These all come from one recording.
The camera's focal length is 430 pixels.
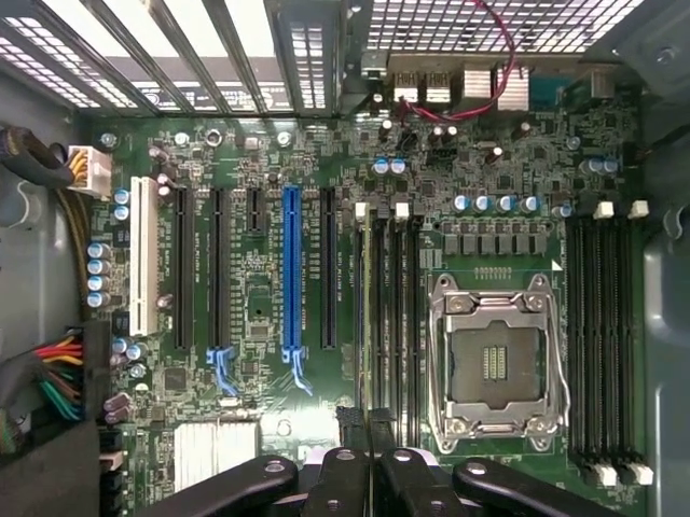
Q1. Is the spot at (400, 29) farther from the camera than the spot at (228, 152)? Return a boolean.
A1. false

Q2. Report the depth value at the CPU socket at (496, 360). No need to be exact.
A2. 24 centimetres

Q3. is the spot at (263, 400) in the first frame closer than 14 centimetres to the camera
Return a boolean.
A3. false

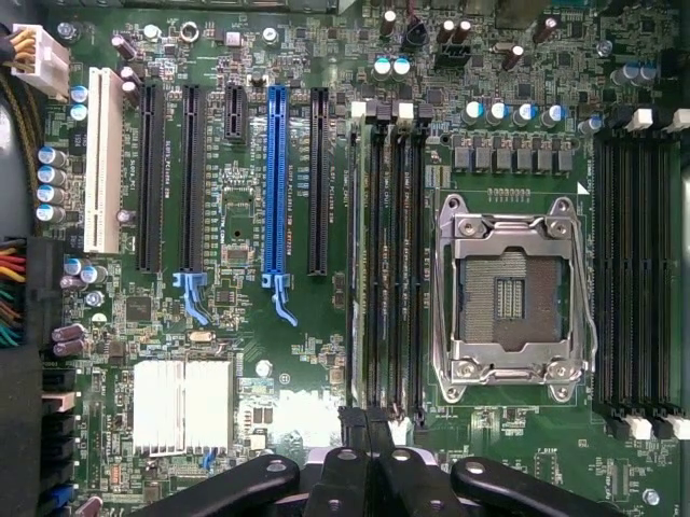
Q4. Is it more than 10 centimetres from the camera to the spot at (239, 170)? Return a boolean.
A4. true

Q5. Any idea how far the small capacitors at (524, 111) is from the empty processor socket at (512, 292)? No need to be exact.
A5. 9 centimetres

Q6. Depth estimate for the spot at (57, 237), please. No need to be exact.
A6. 21 centimetres

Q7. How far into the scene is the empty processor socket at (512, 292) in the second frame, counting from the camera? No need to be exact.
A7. 21 centimetres

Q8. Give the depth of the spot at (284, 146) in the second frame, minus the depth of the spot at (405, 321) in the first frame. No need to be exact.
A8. -4 centimetres

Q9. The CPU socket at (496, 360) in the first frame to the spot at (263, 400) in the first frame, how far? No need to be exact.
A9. 14 centimetres

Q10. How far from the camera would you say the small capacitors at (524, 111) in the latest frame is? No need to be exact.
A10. 21 centimetres

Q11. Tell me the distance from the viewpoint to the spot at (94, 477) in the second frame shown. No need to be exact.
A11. 20 centimetres

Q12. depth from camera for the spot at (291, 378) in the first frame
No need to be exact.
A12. 24 centimetres

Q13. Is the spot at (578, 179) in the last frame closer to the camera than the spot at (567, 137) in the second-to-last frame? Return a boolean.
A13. true

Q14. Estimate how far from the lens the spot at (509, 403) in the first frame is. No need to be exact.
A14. 24 centimetres

